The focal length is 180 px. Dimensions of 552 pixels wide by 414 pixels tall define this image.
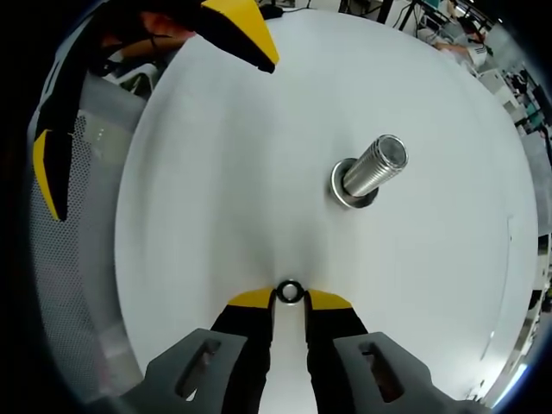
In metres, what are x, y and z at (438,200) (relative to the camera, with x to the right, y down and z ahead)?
(0.152, -0.010, 0.130)

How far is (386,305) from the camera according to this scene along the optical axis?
0.386 ft

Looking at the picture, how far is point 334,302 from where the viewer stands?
0.288 ft

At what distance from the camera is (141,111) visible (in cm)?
16.0

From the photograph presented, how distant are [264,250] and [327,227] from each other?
0.048 meters

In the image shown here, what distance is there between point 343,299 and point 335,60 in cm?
24.3

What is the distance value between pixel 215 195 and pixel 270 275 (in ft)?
0.240

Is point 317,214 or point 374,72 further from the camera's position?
point 374,72

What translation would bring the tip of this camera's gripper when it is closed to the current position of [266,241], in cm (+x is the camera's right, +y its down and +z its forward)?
(-1.5, -4.1, 0.3)

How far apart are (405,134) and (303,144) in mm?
109

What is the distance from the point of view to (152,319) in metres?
0.118

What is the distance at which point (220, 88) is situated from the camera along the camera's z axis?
0.153 m

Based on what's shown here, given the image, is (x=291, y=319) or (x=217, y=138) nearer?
(x=291, y=319)

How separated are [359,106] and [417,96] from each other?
110 mm

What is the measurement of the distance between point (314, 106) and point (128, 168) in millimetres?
204

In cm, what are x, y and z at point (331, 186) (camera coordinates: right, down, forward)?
(3.3, -1.6, 12.0)

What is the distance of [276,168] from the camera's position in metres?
0.137

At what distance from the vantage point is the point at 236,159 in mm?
139

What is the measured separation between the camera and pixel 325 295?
0.097m

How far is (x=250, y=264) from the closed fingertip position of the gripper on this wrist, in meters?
0.036

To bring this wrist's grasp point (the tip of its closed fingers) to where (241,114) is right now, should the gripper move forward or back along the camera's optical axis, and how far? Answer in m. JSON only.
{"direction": "forward", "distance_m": 0.021}

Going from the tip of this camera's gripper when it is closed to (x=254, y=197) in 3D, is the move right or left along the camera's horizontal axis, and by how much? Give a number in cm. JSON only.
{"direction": "left", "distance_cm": 2.4}

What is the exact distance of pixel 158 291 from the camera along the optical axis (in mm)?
123

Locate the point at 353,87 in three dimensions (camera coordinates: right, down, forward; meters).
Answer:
(0.075, -0.130, 0.150)
